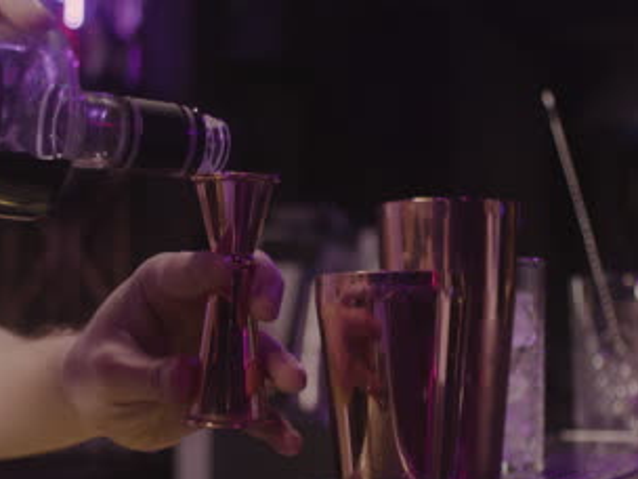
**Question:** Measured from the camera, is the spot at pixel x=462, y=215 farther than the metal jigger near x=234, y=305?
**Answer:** yep

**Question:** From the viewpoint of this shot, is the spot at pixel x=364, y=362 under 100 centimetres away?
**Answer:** yep

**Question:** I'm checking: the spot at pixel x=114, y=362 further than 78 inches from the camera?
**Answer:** nope

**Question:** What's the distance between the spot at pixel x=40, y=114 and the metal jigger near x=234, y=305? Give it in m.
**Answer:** 0.122 metres

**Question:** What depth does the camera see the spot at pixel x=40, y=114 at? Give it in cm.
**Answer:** 76.6 centimetres

